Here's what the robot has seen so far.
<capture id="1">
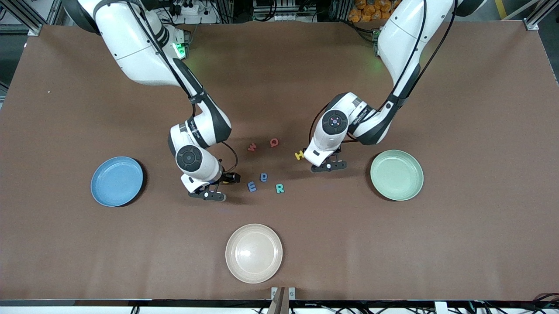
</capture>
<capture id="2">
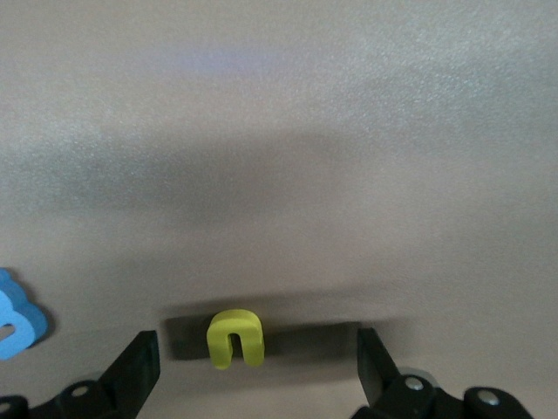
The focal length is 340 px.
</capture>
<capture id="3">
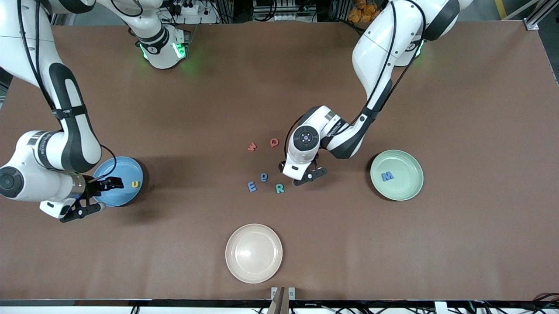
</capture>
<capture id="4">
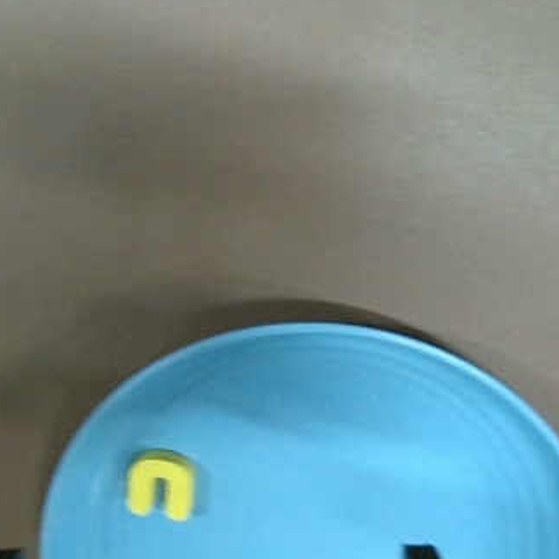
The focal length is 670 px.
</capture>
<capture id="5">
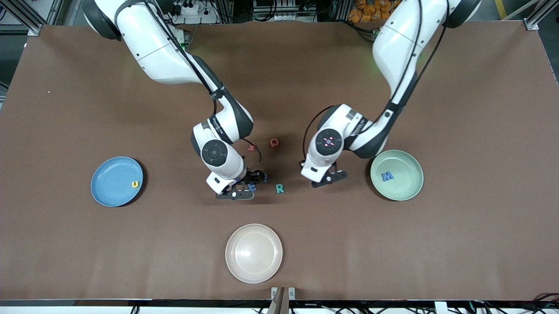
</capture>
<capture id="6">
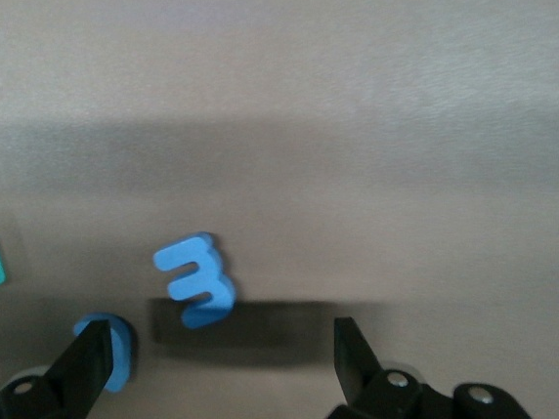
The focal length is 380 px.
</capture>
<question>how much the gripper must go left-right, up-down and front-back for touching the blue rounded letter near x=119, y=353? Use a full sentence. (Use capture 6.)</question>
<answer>The fingertips will meet the blue rounded letter near x=119, y=353 after a gripper-frame move of 46 mm left, 14 mm down and 1 mm forward.</answer>
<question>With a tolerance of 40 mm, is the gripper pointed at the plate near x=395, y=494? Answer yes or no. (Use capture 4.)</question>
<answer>No.</answer>
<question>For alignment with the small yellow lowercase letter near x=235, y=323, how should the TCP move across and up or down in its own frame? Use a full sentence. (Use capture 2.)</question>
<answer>The planar move that aligns the end effector with the small yellow lowercase letter near x=235, y=323 is 8 mm left and 15 mm up.</answer>
